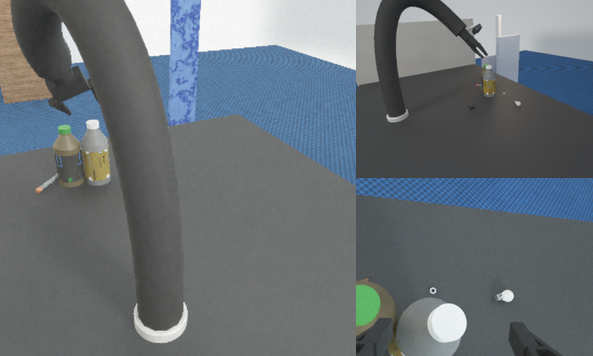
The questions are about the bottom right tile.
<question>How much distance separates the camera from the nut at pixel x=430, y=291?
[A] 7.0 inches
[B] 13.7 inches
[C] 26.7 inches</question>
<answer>[B] 13.7 inches</answer>
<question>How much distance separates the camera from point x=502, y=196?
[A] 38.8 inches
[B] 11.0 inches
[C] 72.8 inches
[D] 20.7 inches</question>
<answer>[C] 72.8 inches</answer>
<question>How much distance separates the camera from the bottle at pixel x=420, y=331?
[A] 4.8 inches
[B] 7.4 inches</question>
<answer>[B] 7.4 inches</answer>
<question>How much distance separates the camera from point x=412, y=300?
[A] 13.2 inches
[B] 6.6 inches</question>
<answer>[A] 13.2 inches</answer>
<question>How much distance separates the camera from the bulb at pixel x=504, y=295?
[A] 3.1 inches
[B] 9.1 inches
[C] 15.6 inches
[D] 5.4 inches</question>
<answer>[C] 15.6 inches</answer>
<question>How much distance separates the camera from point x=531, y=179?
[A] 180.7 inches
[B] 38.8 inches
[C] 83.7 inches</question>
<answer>[C] 83.7 inches</answer>
